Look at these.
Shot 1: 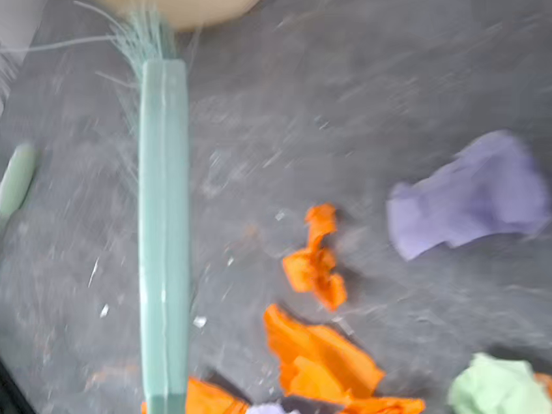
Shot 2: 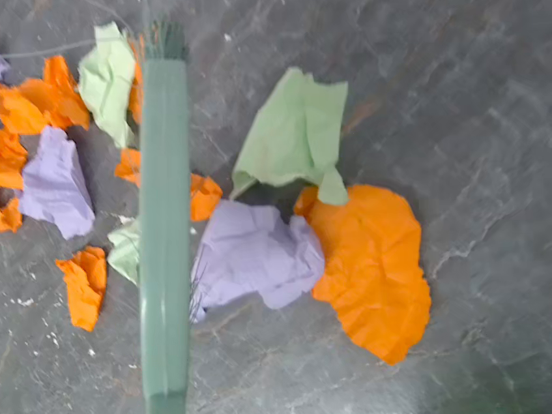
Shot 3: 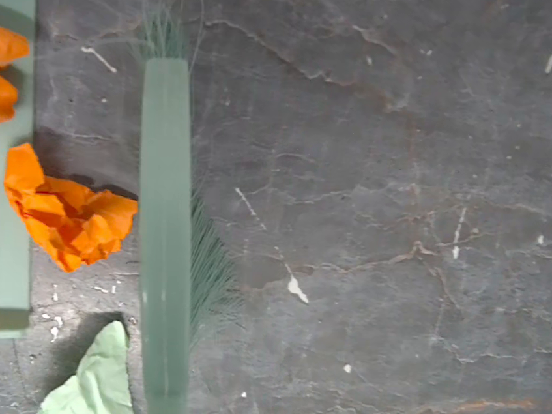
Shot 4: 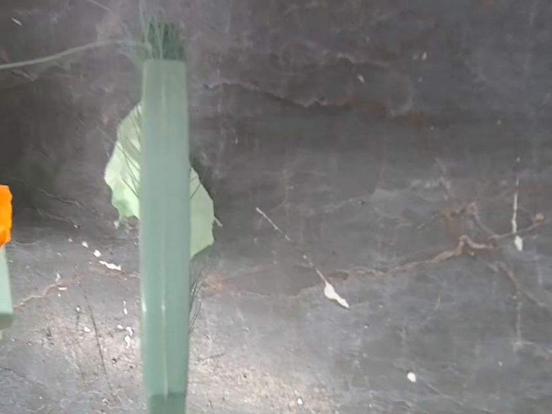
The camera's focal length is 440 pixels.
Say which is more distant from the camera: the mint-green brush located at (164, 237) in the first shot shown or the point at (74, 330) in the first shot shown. The point at (74, 330) in the first shot shown
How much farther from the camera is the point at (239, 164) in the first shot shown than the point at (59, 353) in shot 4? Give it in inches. 6 inches
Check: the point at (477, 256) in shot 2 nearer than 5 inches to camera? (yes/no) No
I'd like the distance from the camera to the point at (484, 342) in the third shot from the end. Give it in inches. 10 inches
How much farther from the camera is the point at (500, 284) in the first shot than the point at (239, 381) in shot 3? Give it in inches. 3 inches
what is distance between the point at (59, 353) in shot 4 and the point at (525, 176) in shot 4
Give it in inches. 10 inches
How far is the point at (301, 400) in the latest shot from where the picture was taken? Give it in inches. 10 inches
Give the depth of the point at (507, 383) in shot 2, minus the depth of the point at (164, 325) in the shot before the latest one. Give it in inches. 6 inches
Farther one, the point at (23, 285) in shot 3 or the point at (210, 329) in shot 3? The point at (210, 329) in shot 3
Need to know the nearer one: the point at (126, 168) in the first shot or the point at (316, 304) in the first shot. The point at (316, 304) in the first shot
